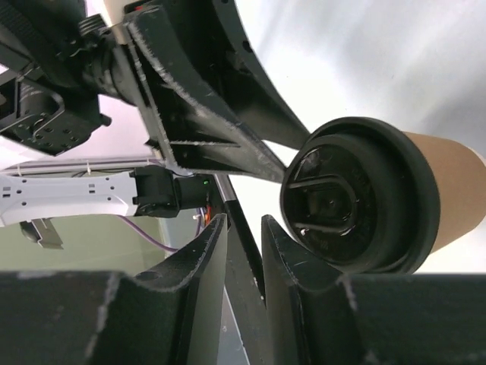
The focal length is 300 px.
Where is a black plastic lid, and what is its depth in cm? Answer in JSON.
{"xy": [360, 203], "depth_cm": 13.8}
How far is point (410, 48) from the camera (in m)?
0.214
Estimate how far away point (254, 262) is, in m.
0.466
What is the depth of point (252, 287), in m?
0.463
